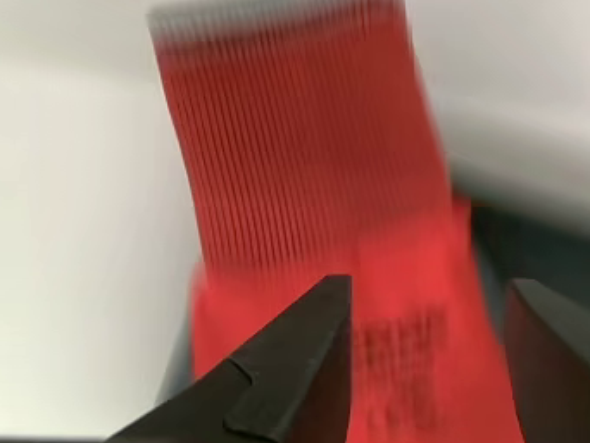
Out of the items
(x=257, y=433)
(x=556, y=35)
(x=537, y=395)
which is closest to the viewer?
(x=257, y=433)

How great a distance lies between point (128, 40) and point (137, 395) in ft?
0.48

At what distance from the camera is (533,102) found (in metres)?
0.25

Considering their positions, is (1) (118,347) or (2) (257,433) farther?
(1) (118,347)

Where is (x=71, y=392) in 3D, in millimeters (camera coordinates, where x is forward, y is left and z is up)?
(283, 89, -68)

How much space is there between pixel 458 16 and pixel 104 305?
7.23 inches

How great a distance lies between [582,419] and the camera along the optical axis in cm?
7.4

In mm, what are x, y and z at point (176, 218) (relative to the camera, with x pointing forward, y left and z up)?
(276, 47, 2)

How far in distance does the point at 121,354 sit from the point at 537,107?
0.628 feet

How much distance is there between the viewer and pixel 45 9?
11.57 inches

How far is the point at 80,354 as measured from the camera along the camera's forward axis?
0.929 feet

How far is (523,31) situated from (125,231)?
0.586 ft

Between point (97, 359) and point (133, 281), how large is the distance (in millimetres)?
34

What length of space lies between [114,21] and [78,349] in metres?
0.14

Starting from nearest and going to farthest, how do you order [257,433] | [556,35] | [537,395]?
[257,433] < [537,395] < [556,35]

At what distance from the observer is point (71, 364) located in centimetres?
28.4

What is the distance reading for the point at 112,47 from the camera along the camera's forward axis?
0.29 metres

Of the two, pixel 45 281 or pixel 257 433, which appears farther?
pixel 45 281

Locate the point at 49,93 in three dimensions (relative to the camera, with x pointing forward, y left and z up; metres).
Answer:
(0.291, 0.103, 0.054)

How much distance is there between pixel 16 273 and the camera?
0.953ft

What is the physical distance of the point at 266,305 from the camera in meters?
0.17

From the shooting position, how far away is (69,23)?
291mm
